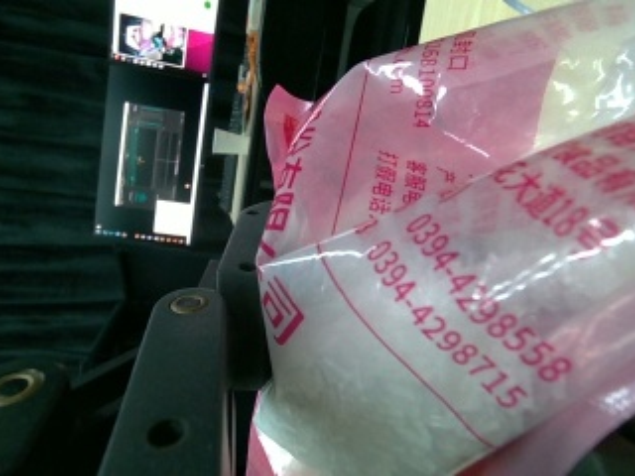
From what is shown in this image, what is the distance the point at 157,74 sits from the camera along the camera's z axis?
5.152 feet

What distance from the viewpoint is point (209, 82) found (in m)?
1.605

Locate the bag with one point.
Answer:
(507, 268)

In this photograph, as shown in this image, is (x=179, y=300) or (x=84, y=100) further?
(x=84, y=100)

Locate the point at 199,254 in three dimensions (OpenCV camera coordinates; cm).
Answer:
(-47.6, 6.8, 172.4)

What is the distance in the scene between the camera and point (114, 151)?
1.572 meters

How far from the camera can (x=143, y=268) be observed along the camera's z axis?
1819 millimetres

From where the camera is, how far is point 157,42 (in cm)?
155.6

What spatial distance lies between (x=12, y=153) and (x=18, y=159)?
3.1 cm

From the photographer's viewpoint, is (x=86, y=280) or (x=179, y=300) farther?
(x=86, y=280)

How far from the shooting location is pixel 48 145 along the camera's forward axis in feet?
5.766

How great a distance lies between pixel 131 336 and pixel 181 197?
0.617m

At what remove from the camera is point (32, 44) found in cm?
167.6

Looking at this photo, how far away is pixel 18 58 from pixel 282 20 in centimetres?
121.1

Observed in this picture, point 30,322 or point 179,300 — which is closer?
point 179,300

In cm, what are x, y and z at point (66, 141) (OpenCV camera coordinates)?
(-104.7, -40.2, 176.5)

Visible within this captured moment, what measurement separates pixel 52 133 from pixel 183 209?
2.201 ft

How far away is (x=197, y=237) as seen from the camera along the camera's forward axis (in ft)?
5.579
